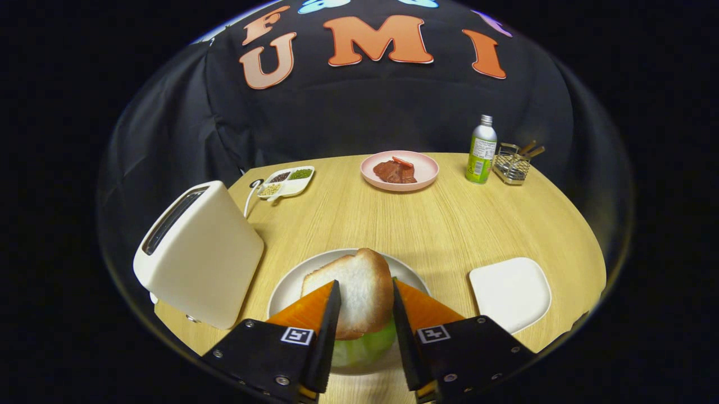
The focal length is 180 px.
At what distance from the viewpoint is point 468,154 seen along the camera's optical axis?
23.27 inches

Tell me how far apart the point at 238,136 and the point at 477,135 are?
1066 mm

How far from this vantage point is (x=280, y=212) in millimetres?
397

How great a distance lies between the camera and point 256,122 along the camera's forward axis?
695mm

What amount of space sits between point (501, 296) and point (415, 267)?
14.1 centimetres

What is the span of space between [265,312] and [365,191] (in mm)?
355

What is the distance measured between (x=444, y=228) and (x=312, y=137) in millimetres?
679

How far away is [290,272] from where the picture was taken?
213mm

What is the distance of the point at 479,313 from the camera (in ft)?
0.535

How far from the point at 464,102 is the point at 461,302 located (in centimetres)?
71.0

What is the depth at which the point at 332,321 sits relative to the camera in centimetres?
9.2

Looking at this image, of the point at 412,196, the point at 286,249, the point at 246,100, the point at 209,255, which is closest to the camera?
the point at 209,255

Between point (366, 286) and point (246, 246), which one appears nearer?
point (366, 286)

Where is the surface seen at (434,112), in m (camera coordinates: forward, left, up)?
(0.552, -0.259, 0.411)

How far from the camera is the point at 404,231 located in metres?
0.314

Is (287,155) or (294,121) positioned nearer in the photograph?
(294,121)

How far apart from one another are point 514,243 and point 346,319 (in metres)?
0.315

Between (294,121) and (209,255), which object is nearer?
(209,255)

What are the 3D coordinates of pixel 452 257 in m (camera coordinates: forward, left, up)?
(0.251, -0.136, -0.085)

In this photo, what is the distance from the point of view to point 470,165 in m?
0.405

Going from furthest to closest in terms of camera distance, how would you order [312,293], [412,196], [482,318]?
[412,196]
[312,293]
[482,318]

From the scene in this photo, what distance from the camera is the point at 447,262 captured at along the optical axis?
24.5 centimetres

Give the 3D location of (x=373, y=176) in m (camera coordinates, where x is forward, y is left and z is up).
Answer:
(0.475, -0.026, 0.100)
